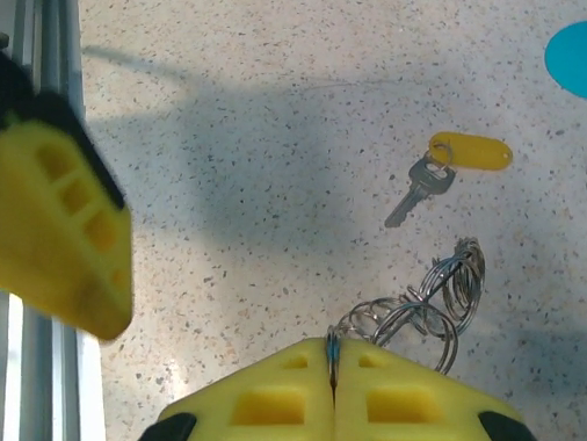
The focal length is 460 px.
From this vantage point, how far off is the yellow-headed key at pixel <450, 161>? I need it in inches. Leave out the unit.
10.8

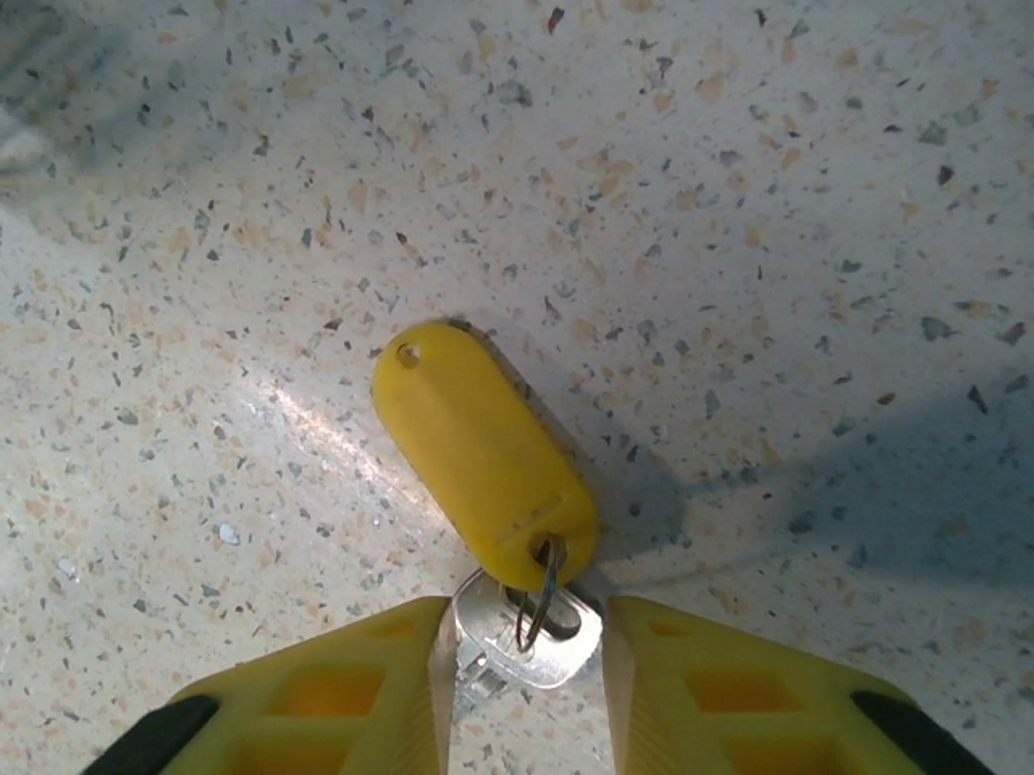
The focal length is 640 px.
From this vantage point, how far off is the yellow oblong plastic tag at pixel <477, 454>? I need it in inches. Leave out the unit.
4.0

